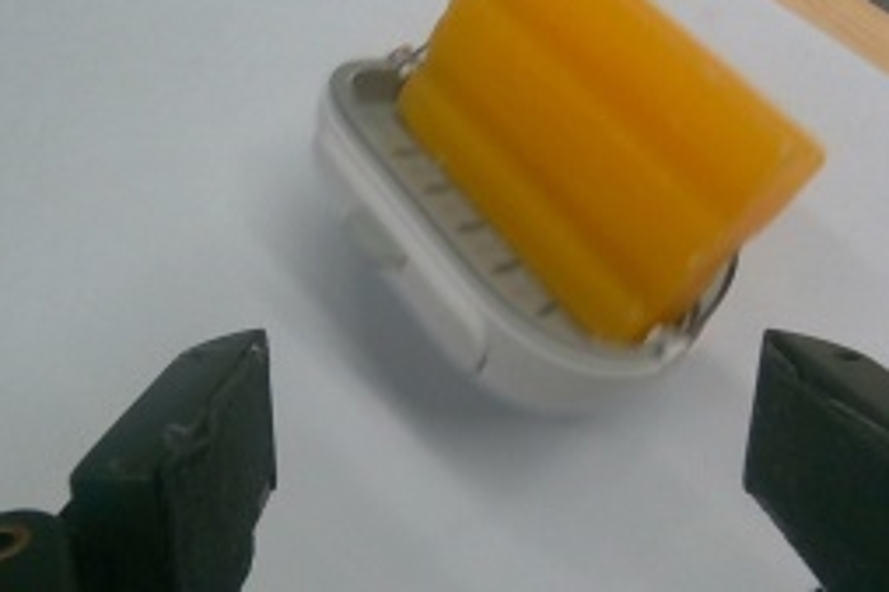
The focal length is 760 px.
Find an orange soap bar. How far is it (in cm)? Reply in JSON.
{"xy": [621, 155], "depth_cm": 19.0}
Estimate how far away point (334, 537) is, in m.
0.213
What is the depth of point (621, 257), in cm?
19.4
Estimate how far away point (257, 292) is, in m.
0.248
